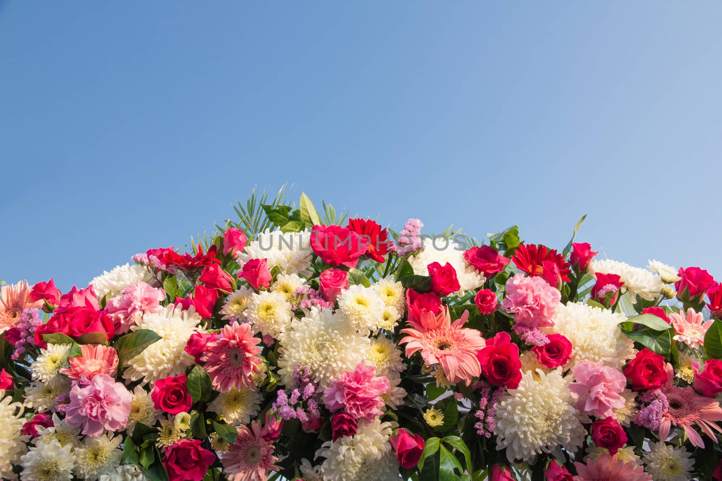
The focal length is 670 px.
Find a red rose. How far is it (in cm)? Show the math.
Position in the image: (337, 245)
Endpoints: (310, 235), (363, 254)
Span in pixels = √((363 - 310)² + (254 - 235)²) = 56 px
True span ≈ 6.5 cm
Depth = focal length × true span / span in pixels = 670 × 6.5 / 56 = 77.8 cm
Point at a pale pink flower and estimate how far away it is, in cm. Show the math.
Position in the image: (446, 344)
Endpoints: (409, 321), (481, 367)
Span in pixels = √((481 - 409)² + (367 - 321)²) = 85 px
True span ≈ 8.8 cm
Depth = focal length × true span / span in pixels = 670 × 8.8 / 85 = 69.4 cm
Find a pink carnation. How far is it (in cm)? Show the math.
Position in the image: (357, 392)
Endpoints: (323, 401), (389, 384)
Span in pixels = √((389 - 323)² + (401 - 384)²) = 68 px
True span ≈ 6.7 cm
Depth = focal length × true span / span in pixels = 670 × 6.7 / 68 = 66.0 cm
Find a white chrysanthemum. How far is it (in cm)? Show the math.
Position in the image: (538, 418)
Endpoints: (497, 448), (571, 394)
Span in pixels = √((571 - 497)² + (448 - 394)²) = 92 px
True span ≈ 9.0 cm
Depth = focal length × true span / span in pixels = 670 × 9.0 / 92 = 65.5 cm
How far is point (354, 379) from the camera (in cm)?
65.6
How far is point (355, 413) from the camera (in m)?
0.65
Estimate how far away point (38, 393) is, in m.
0.74
